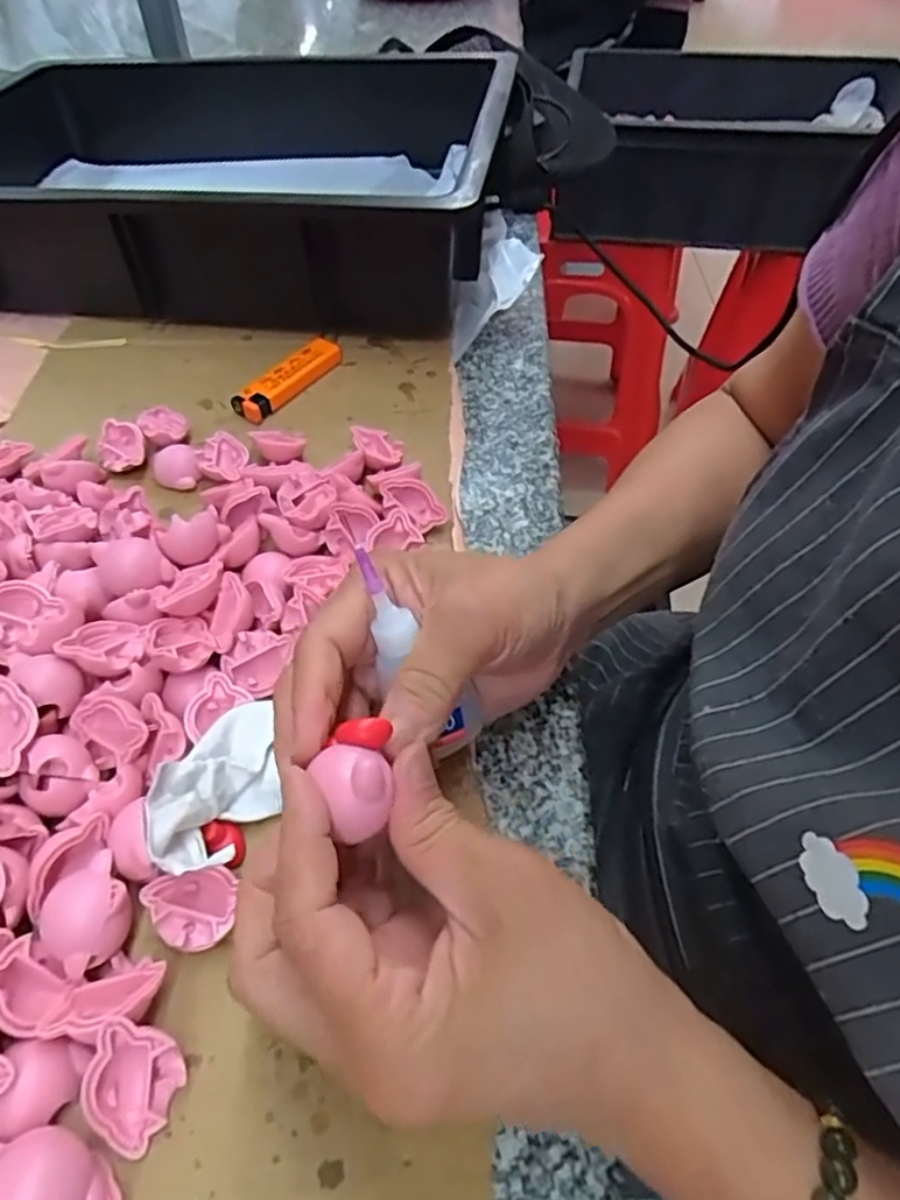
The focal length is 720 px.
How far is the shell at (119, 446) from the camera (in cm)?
40.8
